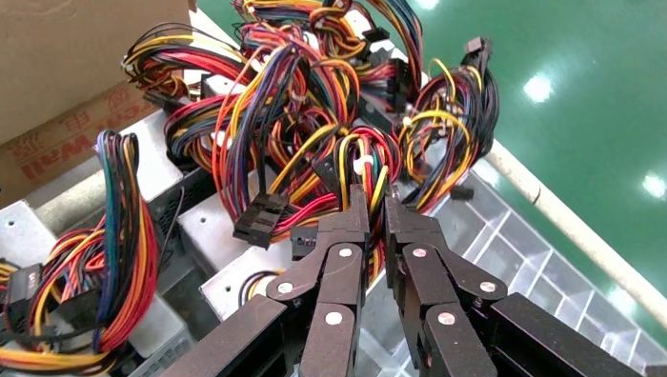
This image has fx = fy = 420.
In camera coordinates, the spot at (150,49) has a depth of 0.341m.
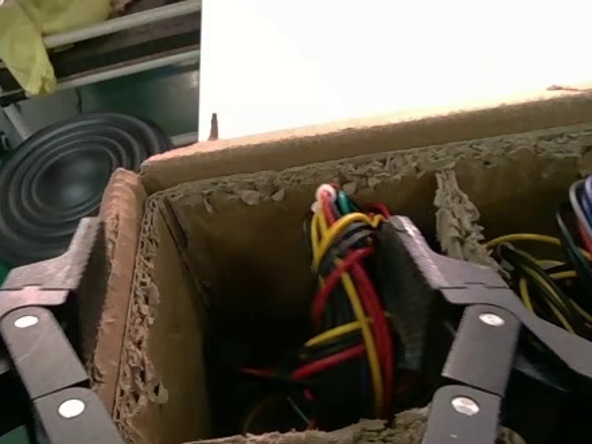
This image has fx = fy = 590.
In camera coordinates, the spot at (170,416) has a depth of 0.174m.
